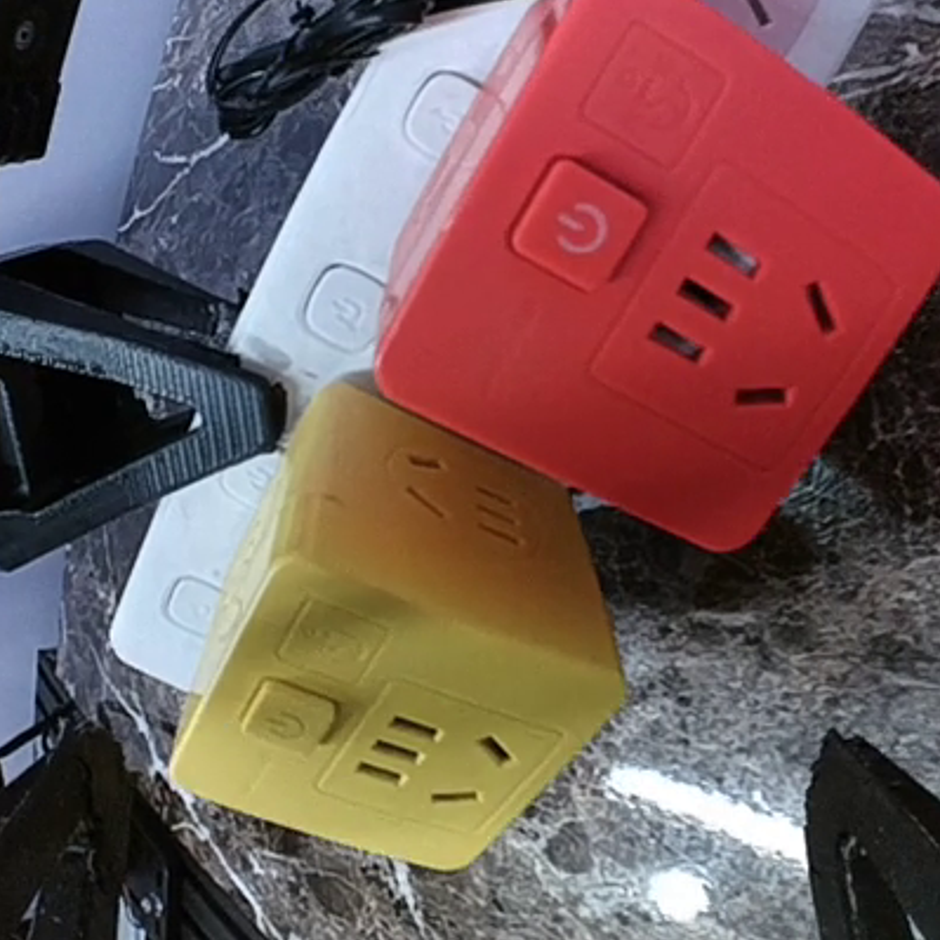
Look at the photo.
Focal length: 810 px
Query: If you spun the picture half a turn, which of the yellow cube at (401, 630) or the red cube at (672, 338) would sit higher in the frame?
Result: the yellow cube
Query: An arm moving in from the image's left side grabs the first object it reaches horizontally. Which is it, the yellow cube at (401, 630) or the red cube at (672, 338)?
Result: the yellow cube
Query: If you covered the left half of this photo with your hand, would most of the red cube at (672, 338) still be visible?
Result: yes
